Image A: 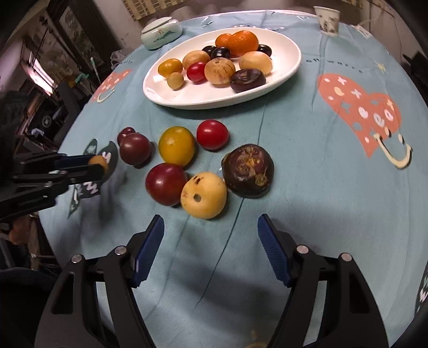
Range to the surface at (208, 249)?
The surface at (208, 249) sits 13.1 cm from the camera.
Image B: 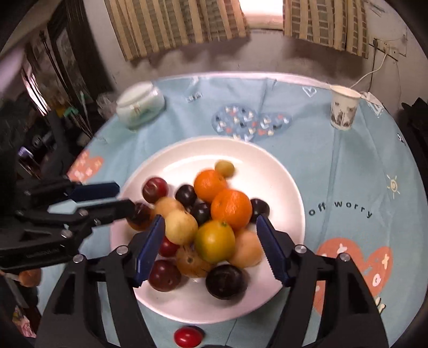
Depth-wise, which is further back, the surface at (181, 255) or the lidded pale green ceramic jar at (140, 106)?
Of the surface at (181, 255) and the lidded pale green ceramic jar at (140, 106), the one sitting further away is the lidded pale green ceramic jar at (140, 106).
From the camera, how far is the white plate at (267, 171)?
Along the camera's viewing axis, the white plate at (267, 171) is 21.2 cm out.
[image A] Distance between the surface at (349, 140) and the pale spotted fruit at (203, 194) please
From the surface at (349, 140) to the pale spotted fruit at (203, 194) it is 16.2 cm.
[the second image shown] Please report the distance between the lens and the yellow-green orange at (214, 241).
The distance from the camera to the yellow-green orange at (214, 241) is 13.3 cm.
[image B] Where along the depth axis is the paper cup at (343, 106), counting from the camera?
From the look of it, the paper cup at (343, 106) is 22.0 cm from the camera.
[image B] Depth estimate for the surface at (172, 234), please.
From the lens, the surface at (172, 234) is about 15.5 cm away.
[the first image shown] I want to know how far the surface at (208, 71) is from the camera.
From the look of it, the surface at (208, 71) is 18.2 cm from the camera.
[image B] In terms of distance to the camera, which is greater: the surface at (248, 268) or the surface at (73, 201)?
Of the pair the surface at (248, 268) and the surface at (73, 201), the one farther out is the surface at (73, 201).
